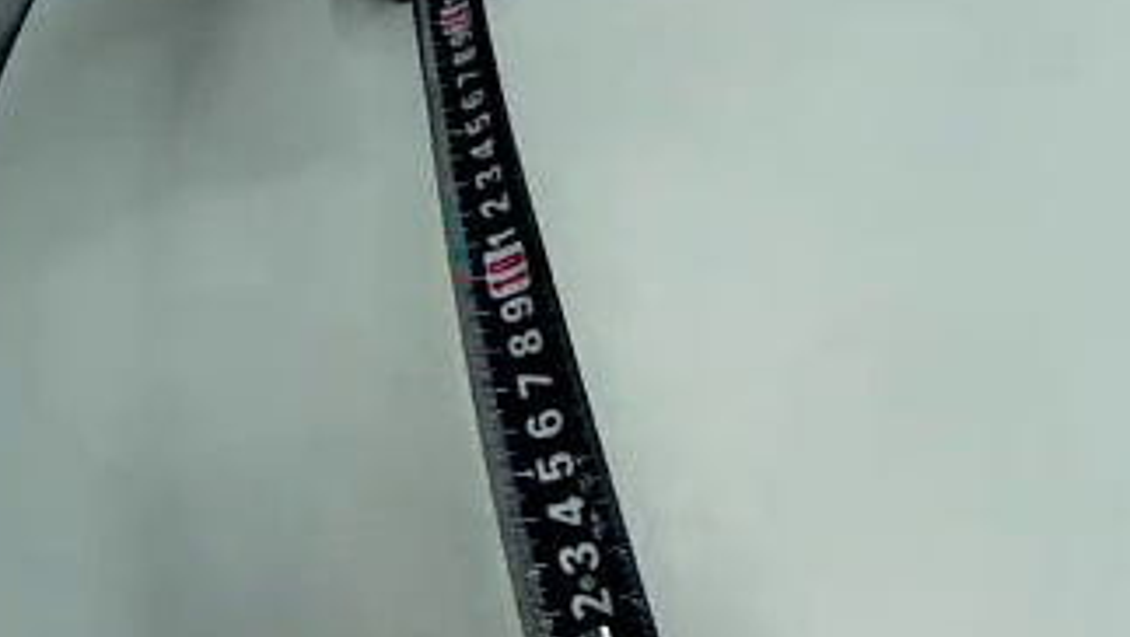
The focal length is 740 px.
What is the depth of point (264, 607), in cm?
15.3
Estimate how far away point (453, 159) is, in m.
0.19
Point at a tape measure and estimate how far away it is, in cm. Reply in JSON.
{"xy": [585, 610], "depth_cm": 13.7}
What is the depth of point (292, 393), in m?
0.18
